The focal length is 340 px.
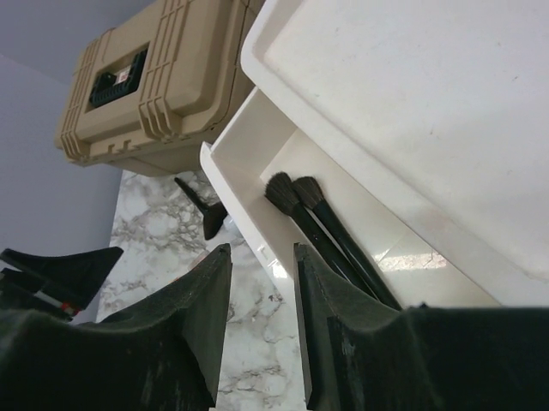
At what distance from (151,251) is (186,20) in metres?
0.467

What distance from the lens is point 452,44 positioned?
0.572 feet

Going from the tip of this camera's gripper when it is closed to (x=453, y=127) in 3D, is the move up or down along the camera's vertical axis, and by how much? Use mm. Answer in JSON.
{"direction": "up", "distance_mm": 59}

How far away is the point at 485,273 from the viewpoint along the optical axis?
0.135m

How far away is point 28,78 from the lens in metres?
0.784

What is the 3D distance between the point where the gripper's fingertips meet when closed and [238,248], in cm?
42.2

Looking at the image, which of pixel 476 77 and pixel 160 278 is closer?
pixel 476 77

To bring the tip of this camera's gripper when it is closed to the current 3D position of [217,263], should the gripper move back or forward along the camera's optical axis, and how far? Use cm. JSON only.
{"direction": "back", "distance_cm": 2.9}

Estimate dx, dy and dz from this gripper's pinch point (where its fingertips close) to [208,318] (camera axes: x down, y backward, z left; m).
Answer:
(0.015, 0.046, 0.016)

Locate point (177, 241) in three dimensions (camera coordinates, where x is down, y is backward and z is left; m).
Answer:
(0.068, -0.669, 0.199)

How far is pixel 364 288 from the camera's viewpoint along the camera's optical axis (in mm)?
244

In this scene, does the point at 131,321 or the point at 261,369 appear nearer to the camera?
the point at 131,321

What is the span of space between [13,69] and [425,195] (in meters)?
0.956

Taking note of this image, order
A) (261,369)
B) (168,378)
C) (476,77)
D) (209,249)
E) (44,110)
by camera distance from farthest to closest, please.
1. (44,110)
2. (209,249)
3. (261,369)
4. (476,77)
5. (168,378)

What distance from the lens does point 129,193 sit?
833 millimetres

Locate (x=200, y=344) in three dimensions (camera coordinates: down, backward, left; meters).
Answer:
(0.038, -0.093, 0.021)

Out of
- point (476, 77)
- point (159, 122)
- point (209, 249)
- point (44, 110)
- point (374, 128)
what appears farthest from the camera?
point (44, 110)

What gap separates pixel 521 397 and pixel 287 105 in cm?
21.5

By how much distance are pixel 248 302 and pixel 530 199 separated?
44.0 centimetres

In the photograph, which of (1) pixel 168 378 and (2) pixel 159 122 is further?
(2) pixel 159 122

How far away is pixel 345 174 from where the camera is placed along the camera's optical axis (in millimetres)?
284

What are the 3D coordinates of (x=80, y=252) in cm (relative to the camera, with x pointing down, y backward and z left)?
(10.9, -82.4, 48.7)

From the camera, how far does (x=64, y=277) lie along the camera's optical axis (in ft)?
1.223

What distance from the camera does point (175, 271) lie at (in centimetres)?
64.9

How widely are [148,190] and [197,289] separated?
2.446 ft

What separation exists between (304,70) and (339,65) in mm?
29

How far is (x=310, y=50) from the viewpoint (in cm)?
23.7
